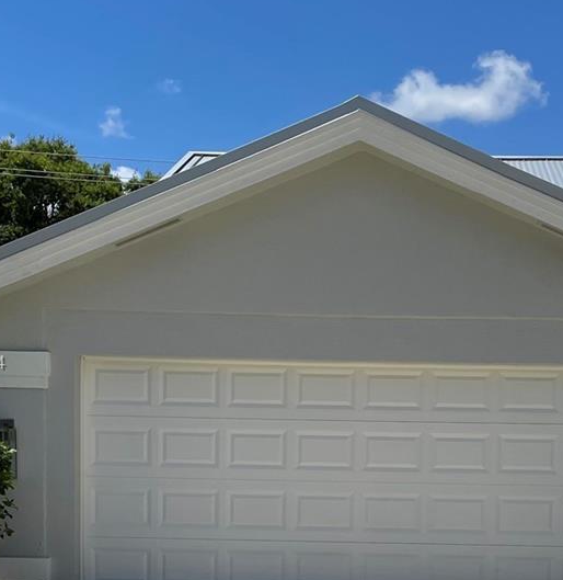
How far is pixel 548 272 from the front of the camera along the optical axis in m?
8.73

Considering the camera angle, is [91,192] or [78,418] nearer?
[78,418]

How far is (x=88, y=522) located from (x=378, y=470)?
284cm

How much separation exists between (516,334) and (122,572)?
443cm

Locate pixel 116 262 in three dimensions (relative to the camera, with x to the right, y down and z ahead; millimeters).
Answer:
(-1538, -243, 9282)

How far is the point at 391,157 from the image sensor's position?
28.7 feet

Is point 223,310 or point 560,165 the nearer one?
point 223,310

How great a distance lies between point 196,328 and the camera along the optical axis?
9.14 metres

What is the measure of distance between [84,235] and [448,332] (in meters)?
3.45

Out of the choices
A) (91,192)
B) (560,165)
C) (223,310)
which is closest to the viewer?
(223,310)

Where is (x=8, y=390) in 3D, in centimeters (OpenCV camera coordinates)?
(-257, 97, 933)

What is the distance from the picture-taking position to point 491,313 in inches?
345

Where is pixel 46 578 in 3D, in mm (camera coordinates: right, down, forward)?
(-2218, 2747, 9152)

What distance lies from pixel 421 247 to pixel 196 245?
2.12 metres

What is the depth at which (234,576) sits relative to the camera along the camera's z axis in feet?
29.9

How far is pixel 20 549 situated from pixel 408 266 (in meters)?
4.57

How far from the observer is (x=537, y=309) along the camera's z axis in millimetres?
8705

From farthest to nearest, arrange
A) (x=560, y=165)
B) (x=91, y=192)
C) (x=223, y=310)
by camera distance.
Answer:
(x=91, y=192), (x=560, y=165), (x=223, y=310)

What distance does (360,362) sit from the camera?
900 cm

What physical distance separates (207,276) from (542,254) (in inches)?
124

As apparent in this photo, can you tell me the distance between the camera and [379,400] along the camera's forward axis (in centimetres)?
902

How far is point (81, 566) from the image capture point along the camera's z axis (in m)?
9.26

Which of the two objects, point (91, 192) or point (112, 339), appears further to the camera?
point (91, 192)
